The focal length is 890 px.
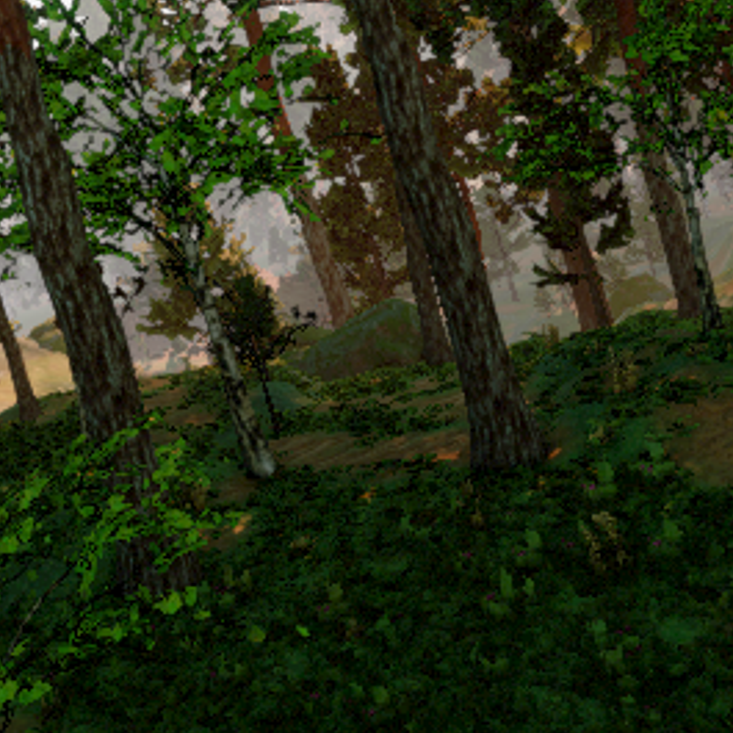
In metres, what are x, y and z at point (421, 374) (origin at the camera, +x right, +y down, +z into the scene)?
(1.73, 0.08, 29.52)

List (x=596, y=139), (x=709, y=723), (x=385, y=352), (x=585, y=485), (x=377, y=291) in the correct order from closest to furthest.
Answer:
1. (x=709, y=723)
2. (x=585, y=485)
3. (x=596, y=139)
4. (x=385, y=352)
5. (x=377, y=291)

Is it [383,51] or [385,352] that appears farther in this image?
[385,352]

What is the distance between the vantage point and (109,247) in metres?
18.1

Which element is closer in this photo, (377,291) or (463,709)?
(463,709)

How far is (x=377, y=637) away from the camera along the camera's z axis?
462 inches

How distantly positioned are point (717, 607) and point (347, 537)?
20.8ft

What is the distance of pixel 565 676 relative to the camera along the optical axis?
10110mm

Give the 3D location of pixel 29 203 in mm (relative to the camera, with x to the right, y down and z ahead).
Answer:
(-5300, -2598, 13341)

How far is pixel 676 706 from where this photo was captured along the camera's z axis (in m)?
9.22

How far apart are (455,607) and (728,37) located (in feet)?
122

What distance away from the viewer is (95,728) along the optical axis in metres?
11.5

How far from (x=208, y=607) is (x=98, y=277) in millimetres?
5320

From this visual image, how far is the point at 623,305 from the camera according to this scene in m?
67.8

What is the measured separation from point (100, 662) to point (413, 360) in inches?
1121

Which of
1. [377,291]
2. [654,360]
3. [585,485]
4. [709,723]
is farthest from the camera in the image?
[377,291]

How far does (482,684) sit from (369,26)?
10405 mm

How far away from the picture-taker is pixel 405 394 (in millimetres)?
25823

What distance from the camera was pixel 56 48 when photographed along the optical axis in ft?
58.0

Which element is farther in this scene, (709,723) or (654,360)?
(654,360)

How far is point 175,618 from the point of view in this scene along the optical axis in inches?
548

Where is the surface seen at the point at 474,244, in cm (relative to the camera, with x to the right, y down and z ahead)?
(185, -221, 1544)

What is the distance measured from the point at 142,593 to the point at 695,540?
7333mm
